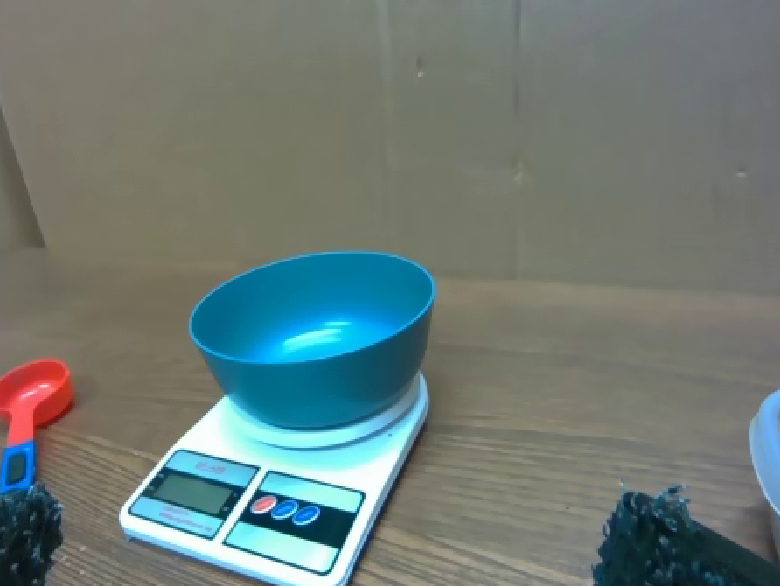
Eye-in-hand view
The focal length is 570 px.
If the camera turned away from the white scale at (261, 497) by mistake, from which edge of the view would the white scale at (261, 497) leave, left or right?
left
Left or right: which direction should I push the white scale at (261, 497) to close its gap with the photo's centre line?
right
